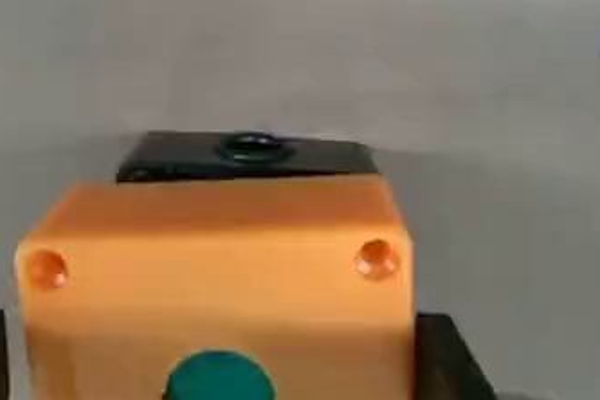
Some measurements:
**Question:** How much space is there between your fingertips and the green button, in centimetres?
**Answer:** 2.3 cm.

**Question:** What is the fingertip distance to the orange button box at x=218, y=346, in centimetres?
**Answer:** 2.4 cm.

